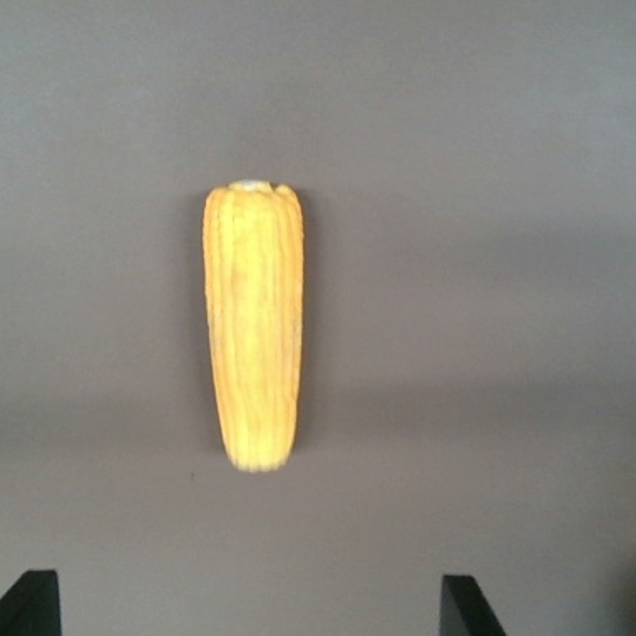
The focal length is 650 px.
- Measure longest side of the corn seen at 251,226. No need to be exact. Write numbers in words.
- Sixteen centimetres
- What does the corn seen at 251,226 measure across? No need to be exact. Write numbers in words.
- Five centimetres
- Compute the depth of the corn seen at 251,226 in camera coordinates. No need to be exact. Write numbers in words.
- Thirty-one centimetres
